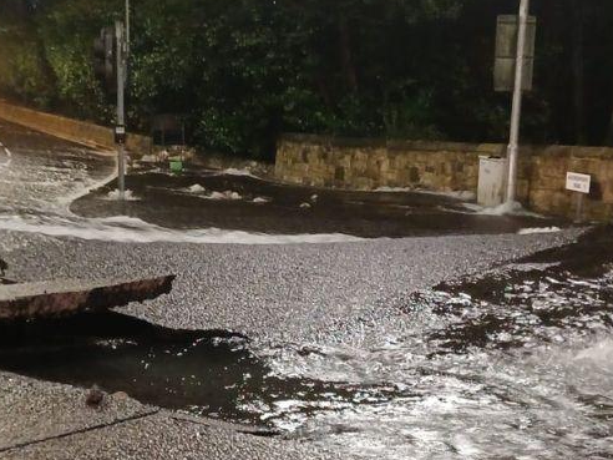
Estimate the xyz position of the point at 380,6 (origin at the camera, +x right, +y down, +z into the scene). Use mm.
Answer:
(1483, -4534, 19350)

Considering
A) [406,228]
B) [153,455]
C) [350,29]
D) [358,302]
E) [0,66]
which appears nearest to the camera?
[153,455]

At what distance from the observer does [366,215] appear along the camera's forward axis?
1446 centimetres

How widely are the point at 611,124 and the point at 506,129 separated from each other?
93.0 inches

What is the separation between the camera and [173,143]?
25.0 metres

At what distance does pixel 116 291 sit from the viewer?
741 centimetres

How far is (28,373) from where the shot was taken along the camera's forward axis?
20.5 ft

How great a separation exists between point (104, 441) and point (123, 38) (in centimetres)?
1189

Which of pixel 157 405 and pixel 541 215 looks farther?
pixel 541 215

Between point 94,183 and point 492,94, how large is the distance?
894 cm

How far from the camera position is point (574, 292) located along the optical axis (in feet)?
29.7

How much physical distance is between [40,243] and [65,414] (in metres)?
5.86

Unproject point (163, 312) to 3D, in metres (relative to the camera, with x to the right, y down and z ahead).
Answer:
(-1.21, 0.70, 7.76)

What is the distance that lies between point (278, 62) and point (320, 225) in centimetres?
852

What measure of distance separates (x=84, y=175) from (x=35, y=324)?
1321 cm

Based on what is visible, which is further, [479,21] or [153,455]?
[479,21]

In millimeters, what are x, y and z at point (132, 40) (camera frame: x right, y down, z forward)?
(-5064, -5515, 26901)

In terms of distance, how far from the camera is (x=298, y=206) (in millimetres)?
15669

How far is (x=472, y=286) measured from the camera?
9.27m

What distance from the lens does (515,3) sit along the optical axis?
73.7ft

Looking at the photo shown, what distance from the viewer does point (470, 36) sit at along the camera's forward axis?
72.5 ft

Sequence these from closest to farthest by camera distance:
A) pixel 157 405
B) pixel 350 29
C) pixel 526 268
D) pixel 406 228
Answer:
pixel 157 405 < pixel 526 268 < pixel 406 228 < pixel 350 29

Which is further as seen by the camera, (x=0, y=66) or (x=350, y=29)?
(x=0, y=66)
